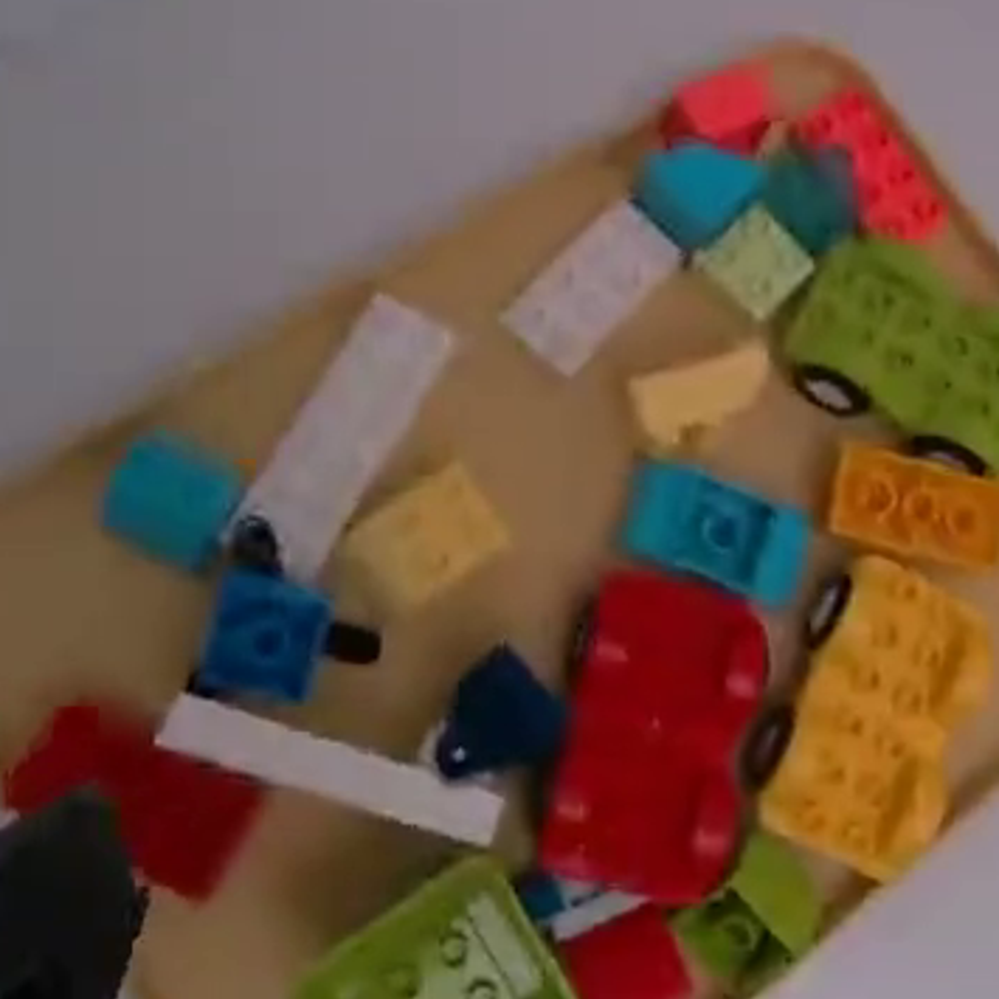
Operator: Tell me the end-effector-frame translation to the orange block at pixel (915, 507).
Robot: Measured from the fingertips in gripper coordinates, the orange block at pixel (915, 507) lies 88 millimeters right, 115 millimeters down and 265 millimeters forward.
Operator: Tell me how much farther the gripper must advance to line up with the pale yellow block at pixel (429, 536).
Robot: Approximately 232 millimeters.
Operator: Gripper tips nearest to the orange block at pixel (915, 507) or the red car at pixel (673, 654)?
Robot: The red car is the closer one.
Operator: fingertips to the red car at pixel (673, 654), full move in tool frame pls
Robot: The TCP reaches the red car at pixel (673, 654) after a tool-frame translation of 3 millimeters right, 139 millimeters down and 214 millimeters forward.
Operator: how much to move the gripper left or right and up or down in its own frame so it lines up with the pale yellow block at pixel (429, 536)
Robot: The gripper should go 75 millimeters left and 107 millimeters down.
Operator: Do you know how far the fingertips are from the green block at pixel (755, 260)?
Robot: 315 millimeters in a straight line.
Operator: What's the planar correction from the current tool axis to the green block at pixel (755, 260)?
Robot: The in-plane displacement from the gripper axis to the green block at pixel (755, 260) amounts to 32 millimeters right and 40 millimeters down.
